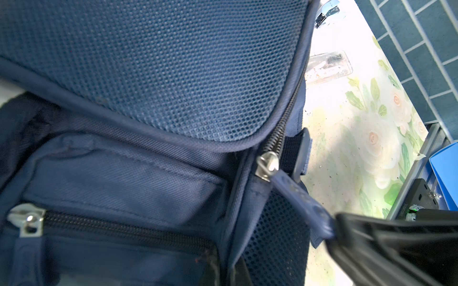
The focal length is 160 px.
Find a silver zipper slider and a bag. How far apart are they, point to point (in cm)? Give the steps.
Silver zipper slider: pixel (268, 161), depth ≈ 7.7 cm
Bag: pixel (166, 87), depth ≈ 6.9 cm
Offset in the image plane ≈ 5.5 cm
Depth offset = 7.7 - 6.9 = 0.8 cm
Straight-line distance = √(offset in the image plane² + depth offset²) = √(5.5² + 0.8²) = 5.6 cm
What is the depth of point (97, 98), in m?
0.063
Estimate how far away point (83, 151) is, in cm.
8.2
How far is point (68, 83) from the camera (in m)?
0.061
